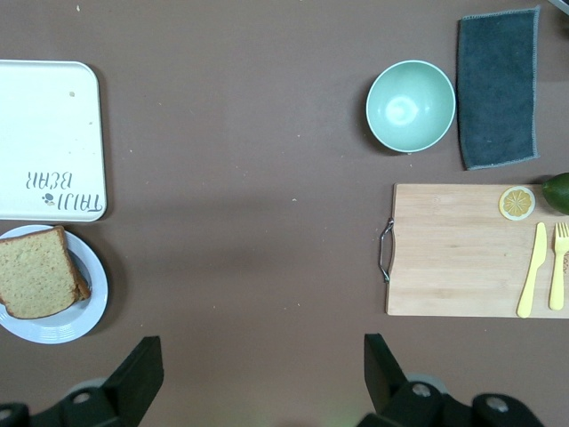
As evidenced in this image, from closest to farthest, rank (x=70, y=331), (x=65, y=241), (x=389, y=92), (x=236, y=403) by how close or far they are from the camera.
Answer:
(x=389, y=92) → (x=65, y=241) → (x=70, y=331) → (x=236, y=403)

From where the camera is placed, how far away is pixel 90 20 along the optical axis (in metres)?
0.546

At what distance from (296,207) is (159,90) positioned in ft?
0.979

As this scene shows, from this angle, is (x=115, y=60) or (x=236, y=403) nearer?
(x=115, y=60)

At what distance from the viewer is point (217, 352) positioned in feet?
2.132

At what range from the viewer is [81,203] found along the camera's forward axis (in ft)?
1.969

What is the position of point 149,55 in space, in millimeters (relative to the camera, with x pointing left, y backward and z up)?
(221, -553, 258)

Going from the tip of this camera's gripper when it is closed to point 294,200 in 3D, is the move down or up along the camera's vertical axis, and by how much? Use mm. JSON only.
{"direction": "up", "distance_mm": 84}

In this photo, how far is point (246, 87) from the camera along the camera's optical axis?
0.559 meters

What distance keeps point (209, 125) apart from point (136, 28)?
0.190m

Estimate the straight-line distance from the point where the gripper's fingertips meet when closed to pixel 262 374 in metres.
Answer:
0.550

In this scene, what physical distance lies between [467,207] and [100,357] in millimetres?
731

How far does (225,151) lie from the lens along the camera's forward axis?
57.9 cm

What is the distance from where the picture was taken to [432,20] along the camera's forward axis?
0.534 metres

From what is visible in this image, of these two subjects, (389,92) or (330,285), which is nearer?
(389,92)

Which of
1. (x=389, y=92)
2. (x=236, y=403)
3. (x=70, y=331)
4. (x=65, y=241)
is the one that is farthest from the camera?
(x=236, y=403)

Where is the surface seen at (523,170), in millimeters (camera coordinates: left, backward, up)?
(-399, -574, 75)

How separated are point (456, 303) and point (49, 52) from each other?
32.02 inches

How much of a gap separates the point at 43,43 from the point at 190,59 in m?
0.242

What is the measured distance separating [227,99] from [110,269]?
1.222 ft

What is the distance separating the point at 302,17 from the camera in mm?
537

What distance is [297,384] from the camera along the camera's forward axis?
0.658 m

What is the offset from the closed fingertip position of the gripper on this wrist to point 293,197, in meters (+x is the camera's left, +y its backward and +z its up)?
(-0.023, -0.427, 0.089)

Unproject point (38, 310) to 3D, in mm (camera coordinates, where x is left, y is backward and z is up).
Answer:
(415, -570, -161)

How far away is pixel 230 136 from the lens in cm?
57.4

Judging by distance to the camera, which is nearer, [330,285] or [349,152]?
[349,152]

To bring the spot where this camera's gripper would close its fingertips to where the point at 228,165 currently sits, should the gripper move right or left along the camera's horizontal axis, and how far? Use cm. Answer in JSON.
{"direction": "left", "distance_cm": 8.6}
